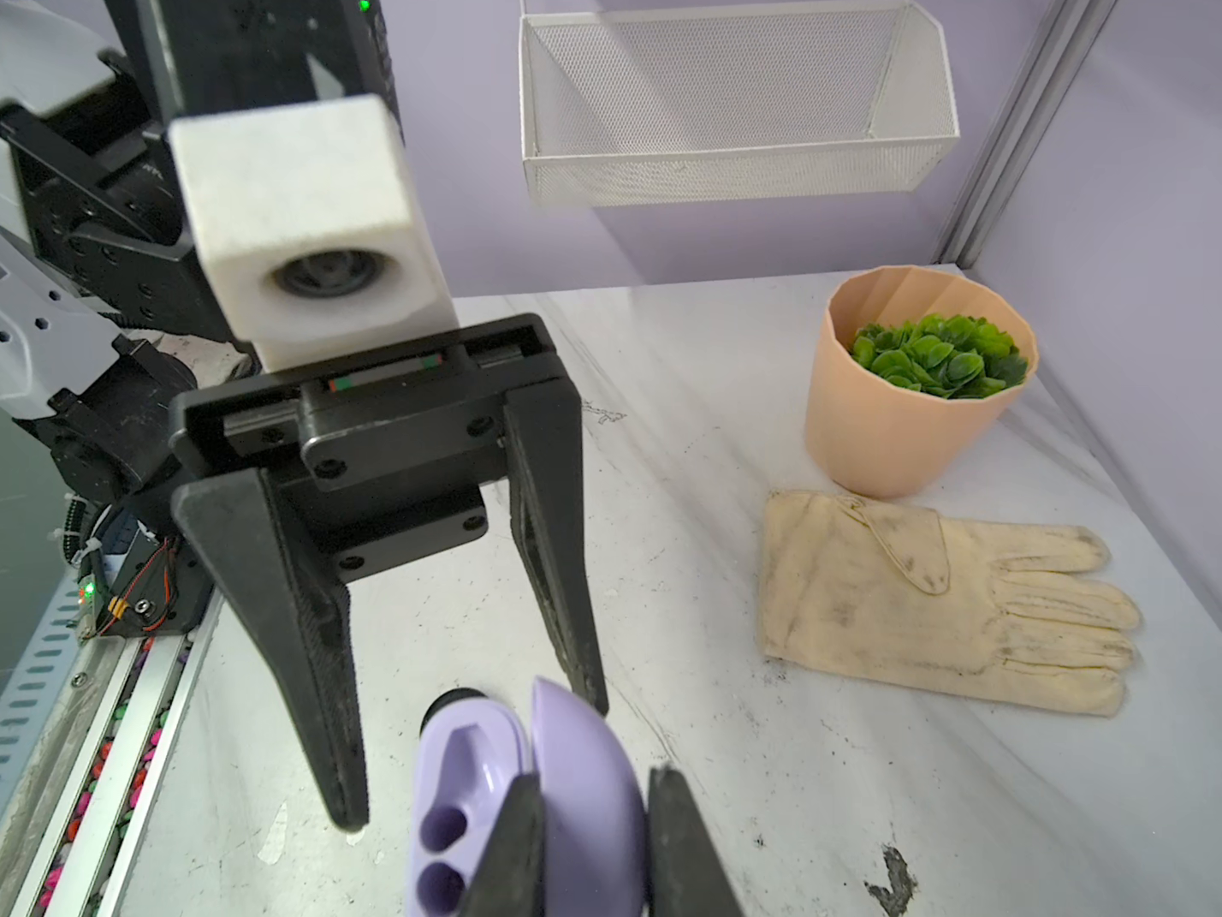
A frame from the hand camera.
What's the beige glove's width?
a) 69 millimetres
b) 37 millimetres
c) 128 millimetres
c) 128 millimetres
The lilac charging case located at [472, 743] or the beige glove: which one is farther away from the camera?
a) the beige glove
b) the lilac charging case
a) the beige glove
